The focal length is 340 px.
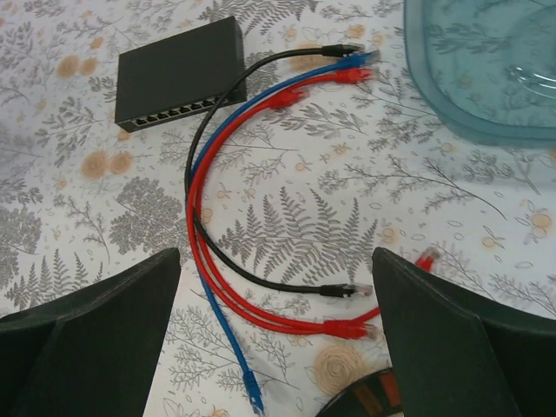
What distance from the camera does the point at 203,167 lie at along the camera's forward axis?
1.190 feet

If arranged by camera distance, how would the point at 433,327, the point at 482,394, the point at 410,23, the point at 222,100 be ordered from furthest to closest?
the point at 222,100 > the point at 410,23 > the point at 433,327 > the point at 482,394

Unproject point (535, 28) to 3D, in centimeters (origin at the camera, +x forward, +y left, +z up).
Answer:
(30.9, -23.5, 16.8)

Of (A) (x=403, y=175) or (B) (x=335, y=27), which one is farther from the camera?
(B) (x=335, y=27)

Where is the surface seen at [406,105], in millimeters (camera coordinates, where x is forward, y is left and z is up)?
(326, -123, 102)

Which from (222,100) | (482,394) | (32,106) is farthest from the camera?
(32,106)

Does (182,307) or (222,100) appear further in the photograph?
(222,100)

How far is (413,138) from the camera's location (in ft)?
1.035

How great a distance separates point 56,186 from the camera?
434 mm

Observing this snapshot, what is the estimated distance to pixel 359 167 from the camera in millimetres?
324

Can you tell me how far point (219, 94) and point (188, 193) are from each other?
0.366 ft

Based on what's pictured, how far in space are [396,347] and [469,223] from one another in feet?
0.679

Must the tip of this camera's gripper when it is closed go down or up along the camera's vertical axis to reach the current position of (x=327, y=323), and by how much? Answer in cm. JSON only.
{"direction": "down", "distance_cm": 7.4}

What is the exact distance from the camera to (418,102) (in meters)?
0.323

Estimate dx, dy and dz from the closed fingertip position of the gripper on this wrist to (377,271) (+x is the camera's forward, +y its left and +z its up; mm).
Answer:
(-7, -43, -6)

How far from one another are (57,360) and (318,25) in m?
0.403

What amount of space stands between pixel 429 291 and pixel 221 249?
0.881 feet

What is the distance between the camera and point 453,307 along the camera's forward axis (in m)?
0.083

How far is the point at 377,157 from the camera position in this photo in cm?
32.1

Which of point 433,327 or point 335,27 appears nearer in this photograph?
point 433,327

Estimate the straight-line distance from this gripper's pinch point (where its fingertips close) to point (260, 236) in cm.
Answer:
18.6

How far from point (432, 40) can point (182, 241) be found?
1.066ft

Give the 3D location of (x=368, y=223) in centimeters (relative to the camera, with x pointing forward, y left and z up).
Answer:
(30.8, -8.1, -1.0)

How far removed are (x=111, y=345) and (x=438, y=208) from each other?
0.908 ft

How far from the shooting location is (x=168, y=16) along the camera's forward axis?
455mm

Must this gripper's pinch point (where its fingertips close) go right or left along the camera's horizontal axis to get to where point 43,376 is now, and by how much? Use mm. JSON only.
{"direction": "left", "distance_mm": 43}

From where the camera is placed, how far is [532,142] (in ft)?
0.933
